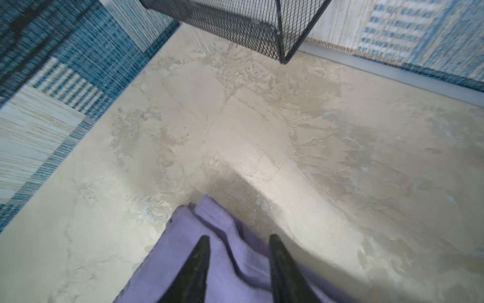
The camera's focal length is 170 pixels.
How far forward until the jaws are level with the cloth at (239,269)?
Approx. 5.3 centimetres.
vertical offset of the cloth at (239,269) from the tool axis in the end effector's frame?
Down: 11.0 centimetres.
